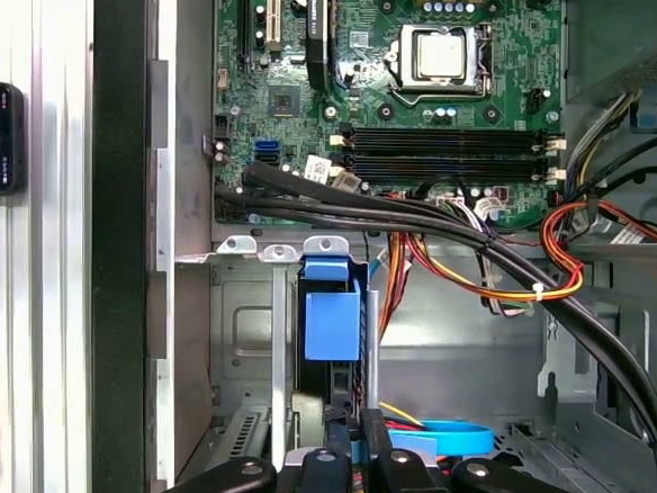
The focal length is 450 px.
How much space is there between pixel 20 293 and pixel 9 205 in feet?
0.21

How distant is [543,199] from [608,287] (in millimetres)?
79

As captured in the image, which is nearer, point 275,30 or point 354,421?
point 354,421

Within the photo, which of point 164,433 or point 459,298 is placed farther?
point 459,298

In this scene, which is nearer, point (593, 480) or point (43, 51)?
point (593, 480)

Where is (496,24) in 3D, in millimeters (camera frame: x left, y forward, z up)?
(-119, 313, 157)

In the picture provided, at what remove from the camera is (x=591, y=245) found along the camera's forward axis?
26.8 cm

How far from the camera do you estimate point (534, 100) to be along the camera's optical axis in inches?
11.97

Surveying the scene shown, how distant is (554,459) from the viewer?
28.2 centimetres

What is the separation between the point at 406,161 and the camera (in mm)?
306

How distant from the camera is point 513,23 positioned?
1.030 ft

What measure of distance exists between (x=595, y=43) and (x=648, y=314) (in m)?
0.18

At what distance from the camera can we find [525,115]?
0.31 metres

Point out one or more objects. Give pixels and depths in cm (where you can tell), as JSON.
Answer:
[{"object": "flat blue data cable", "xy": [446, 437]}, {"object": "disk", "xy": [330, 319], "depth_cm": 17.1}]

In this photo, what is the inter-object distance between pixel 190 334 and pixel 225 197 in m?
0.09

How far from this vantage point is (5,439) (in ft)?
1.07

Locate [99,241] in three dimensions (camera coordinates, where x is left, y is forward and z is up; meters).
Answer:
(0.079, 0.153, 0.002)

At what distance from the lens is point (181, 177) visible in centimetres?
25.5
